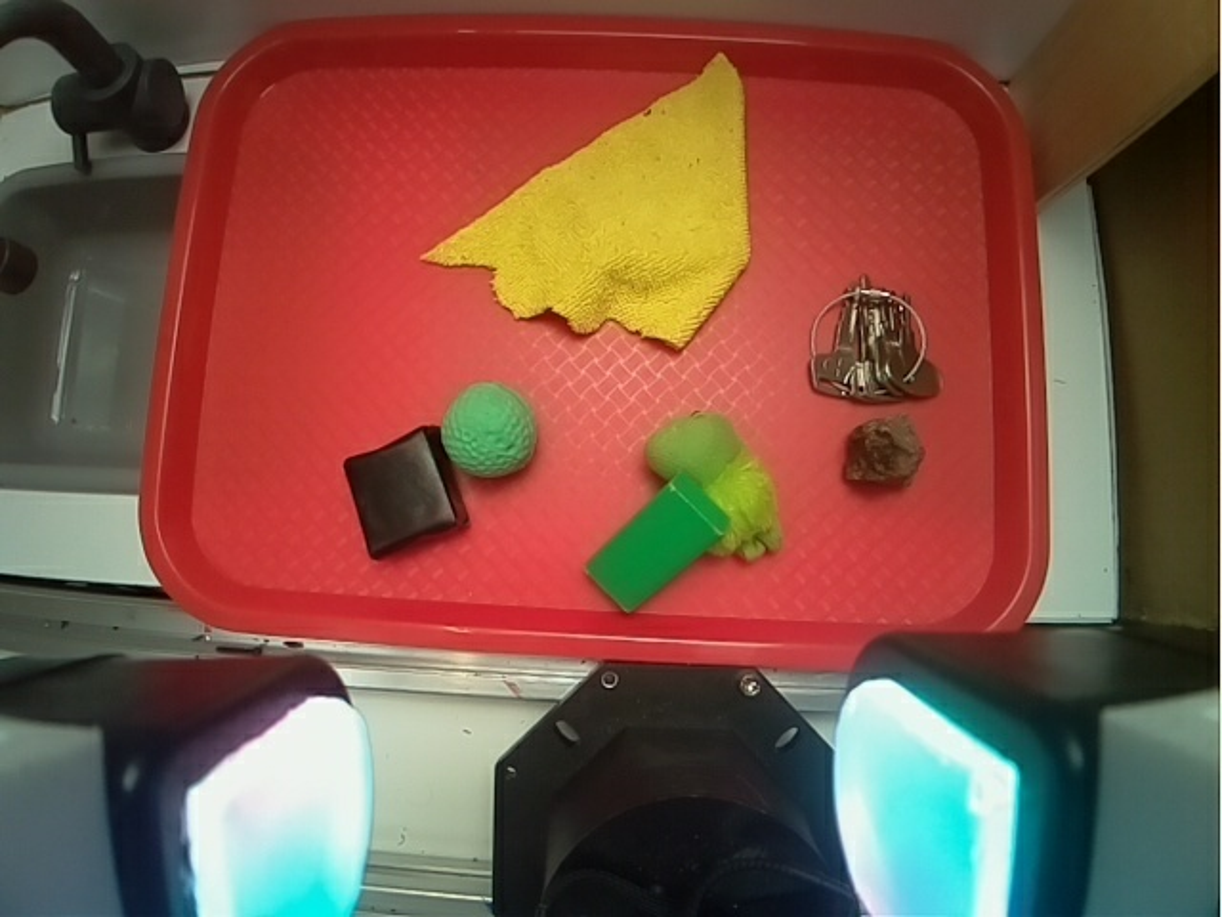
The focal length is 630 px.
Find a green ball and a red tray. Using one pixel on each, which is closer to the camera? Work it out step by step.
Green ball: pixel (493, 426), depth ≈ 27.9 cm
Red tray: pixel (289, 230), depth ≈ 31.8 cm
Comparison: 27.9 < 31.8
Answer: green ball
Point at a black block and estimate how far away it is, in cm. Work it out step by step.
Pixel: (405, 491)
Edge pixels: (387, 445), (420, 537)
Size in pixels = √((420 − 387)² + (537 − 445)²) = 98 px
Physical size ≈ 4.5 cm
Depth = focal length × physical size / size in pixels = 630 × 4.5 / 98 = 28.9 cm
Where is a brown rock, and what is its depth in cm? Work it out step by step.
Pixel: (884, 451)
Edge pixels: (846, 452), (923, 452)
Size in pixels = 923 − 846 = 77 px
Physical size ≈ 3.4 cm
Depth = focal length × physical size / size in pixels = 630 × 3.4 / 77 = 27.8 cm
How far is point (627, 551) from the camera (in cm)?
27.9
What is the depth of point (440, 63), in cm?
32.1
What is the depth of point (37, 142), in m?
0.342
